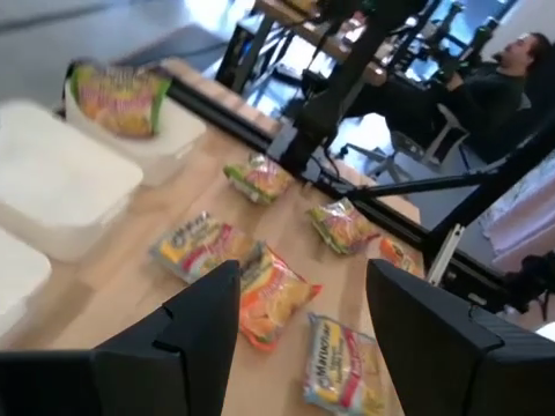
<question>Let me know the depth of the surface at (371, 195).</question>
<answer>84.7 centimeters, roughly.</answer>
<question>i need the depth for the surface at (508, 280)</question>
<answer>I'd estimate 95.9 centimeters.</answer>
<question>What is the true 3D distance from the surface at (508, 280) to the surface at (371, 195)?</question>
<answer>Straight line: 44.5 centimeters.</answer>
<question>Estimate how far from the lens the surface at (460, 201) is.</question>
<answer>The camera is 93.0 centimeters from the surface at (460, 201).</answer>
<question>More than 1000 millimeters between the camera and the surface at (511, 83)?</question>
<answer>Yep</answer>
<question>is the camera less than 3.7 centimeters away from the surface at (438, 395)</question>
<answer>Nope</answer>
